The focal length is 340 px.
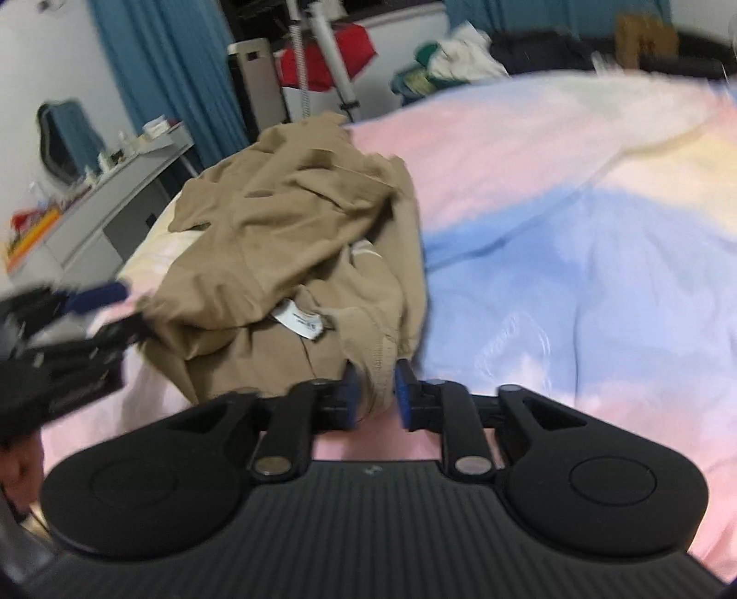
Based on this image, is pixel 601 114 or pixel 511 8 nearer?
pixel 601 114

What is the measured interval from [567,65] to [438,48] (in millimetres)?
528

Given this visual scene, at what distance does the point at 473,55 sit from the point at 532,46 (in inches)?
9.42

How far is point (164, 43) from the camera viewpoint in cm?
126.5

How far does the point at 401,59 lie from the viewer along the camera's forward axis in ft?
4.709

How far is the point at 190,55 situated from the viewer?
1357 mm

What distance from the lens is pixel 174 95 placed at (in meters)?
1.507

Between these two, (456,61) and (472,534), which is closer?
(472,534)

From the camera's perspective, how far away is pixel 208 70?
1.429 meters

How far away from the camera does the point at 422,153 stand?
46.2 centimetres

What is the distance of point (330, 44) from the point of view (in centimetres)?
94.8

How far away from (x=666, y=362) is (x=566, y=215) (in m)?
0.182

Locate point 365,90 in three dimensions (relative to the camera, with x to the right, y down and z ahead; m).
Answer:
(-0.057, -1.018, 1.552)

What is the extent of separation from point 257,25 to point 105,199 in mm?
1464

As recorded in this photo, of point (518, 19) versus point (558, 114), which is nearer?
point (558, 114)

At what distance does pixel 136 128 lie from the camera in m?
1.587

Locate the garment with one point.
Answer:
[295,240]

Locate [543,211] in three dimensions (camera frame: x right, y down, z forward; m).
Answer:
(0.170, -0.078, 0.312)
